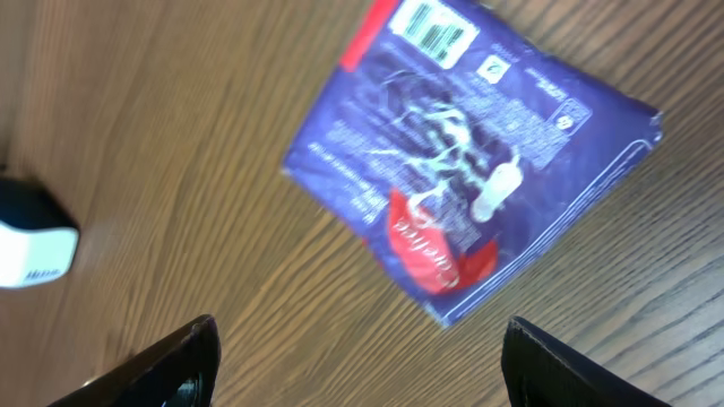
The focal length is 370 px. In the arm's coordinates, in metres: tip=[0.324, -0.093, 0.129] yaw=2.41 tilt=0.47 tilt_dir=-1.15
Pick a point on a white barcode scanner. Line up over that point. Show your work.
White barcode scanner: at (39, 230)
Going straight down, the gripper lands at: (458, 209)
Gap right in the picture ≈ -0.425 m
Gap up in the picture ≈ -0.067 m
Picture right, in the arm's axes = (cos(yaw), sin(yaw)) = (cos(2.41), sin(2.41)) = (-0.744, 0.668)
Picture up, in the arm's axes = (-sin(yaw), cos(yaw)) = (-0.668, -0.744)
Move = gap right × picture right + gap up × picture up = -0.425 × (-0.744, 0.668) + (-0.067) × (-0.668, -0.744) = (0.361, -0.234) m
New position = tip + move = (0.324, -0.093) + (0.361, -0.234) = (0.685, -0.327) m
Length of the move = √(0.361² + (-0.234)²) = 0.430 m
Lined up before the move (within 0.02 m)? 0.430 ≥ 0.02, so no
